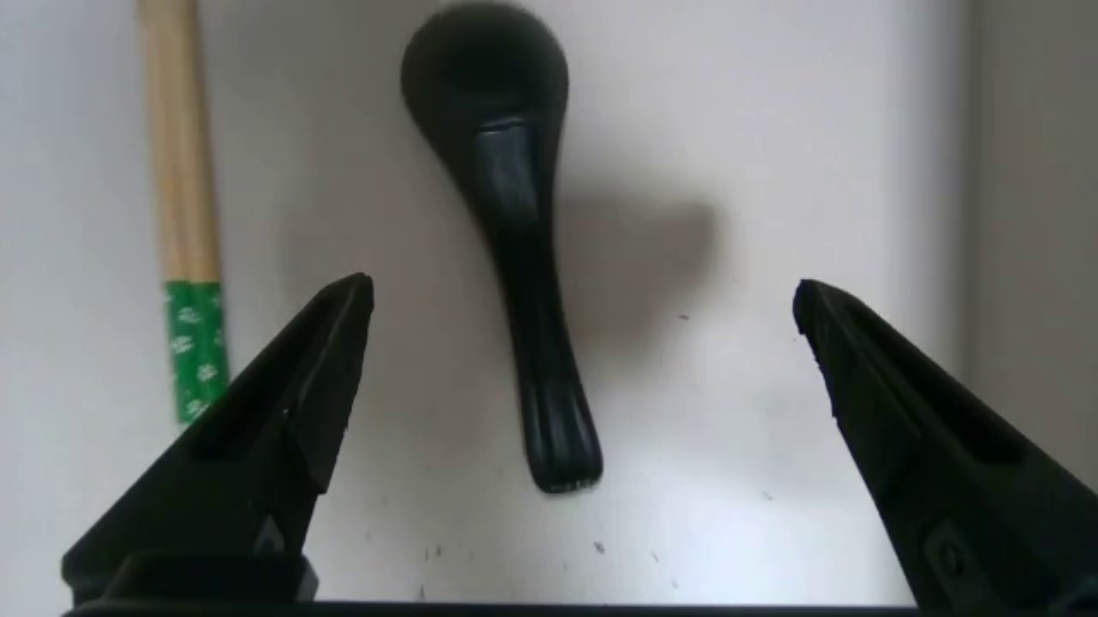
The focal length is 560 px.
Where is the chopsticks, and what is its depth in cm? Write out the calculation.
Pixel: (180, 223)
Edge pixels: (156, 213), (214, 207)
Size in the image = √((214 − 156)² + (213 − 207)²) = 58 px
Actual size ≈ 1.7 cm
Depth = focal length × actual size / size in the image = 560 × 1.7 / 58 = 16.4 cm
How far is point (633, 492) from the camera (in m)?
0.184
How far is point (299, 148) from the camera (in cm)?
17.6
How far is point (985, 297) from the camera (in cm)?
16.9
